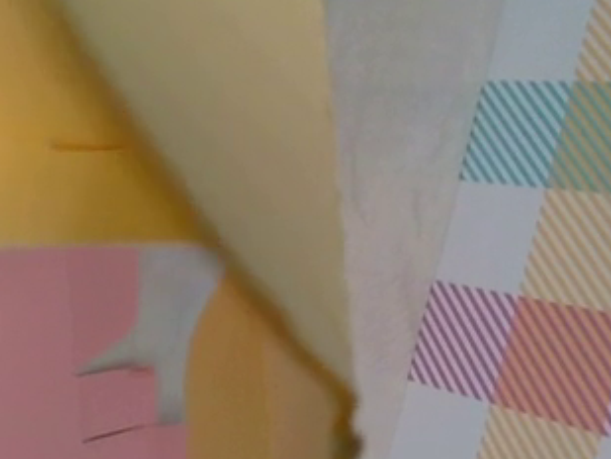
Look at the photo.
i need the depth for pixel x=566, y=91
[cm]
63.9 centimetres, roughly.
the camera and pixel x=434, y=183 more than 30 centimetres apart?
Yes.
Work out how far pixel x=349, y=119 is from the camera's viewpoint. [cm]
Maybe 55.2 centimetres.
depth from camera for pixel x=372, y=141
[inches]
22.7 inches.
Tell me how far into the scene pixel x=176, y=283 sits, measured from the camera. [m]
Approximately 0.448 metres.
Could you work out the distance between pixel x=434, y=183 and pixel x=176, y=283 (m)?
approx 0.277 metres
